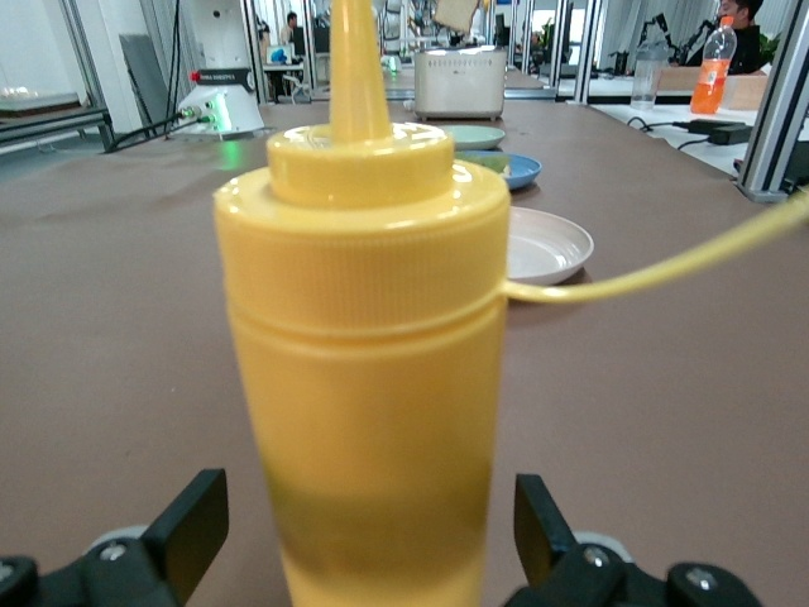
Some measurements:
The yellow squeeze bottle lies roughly 3.5 inches from the fingertips.
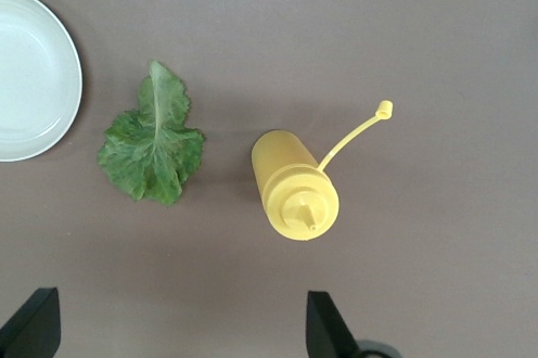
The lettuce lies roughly 13.3 inches from the fingertips.
